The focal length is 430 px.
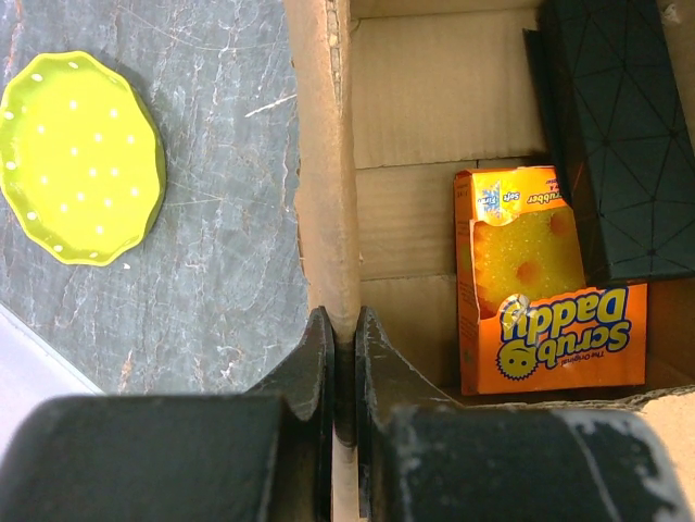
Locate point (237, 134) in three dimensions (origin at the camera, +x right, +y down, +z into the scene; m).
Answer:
(-0.102, -0.112, 0.369)

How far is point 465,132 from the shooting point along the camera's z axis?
26.8 centimetres

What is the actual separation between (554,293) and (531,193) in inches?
2.40

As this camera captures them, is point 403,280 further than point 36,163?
No

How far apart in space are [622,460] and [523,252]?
23.7cm

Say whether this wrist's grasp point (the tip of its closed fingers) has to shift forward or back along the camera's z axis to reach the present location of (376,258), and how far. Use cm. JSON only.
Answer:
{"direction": "forward", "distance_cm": 13.6}

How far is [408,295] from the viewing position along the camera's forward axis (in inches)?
11.26

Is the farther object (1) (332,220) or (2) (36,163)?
(2) (36,163)

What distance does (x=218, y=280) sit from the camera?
0.403m

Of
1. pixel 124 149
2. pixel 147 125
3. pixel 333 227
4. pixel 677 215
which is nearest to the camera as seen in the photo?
pixel 333 227

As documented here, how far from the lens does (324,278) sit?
0.132m

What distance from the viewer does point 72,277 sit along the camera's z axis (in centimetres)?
45.6

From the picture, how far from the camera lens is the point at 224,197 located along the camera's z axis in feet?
1.260

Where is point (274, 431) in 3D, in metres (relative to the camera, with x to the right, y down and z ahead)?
(-0.007, 0.015, 0.038)

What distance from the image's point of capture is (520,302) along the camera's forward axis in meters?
0.255

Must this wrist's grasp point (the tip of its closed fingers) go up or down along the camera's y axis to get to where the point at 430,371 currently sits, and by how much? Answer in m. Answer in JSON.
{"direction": "down", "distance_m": 0.055}

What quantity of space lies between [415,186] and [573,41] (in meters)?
0.118

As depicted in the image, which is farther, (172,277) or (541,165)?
(172,277)

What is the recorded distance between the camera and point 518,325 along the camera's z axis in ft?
0.840

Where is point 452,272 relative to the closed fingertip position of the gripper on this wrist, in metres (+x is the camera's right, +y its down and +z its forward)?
(0.067, -0.012, 0.133)

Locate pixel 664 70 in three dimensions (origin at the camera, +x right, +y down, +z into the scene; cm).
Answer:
(16.6, -10.3, 22.5)

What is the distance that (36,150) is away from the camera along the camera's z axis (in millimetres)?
423

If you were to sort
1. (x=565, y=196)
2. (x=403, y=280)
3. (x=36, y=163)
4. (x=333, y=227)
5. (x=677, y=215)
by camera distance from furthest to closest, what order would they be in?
(x=36, y=163)
(x=403, y=280)
(x=565, y=196)
(x=677, y=215)
(x=333, y=227)

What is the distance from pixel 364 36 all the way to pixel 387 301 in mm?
169

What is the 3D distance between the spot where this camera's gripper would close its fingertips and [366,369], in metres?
0.059

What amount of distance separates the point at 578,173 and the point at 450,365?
5.66 inches

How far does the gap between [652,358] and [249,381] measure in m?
0.330
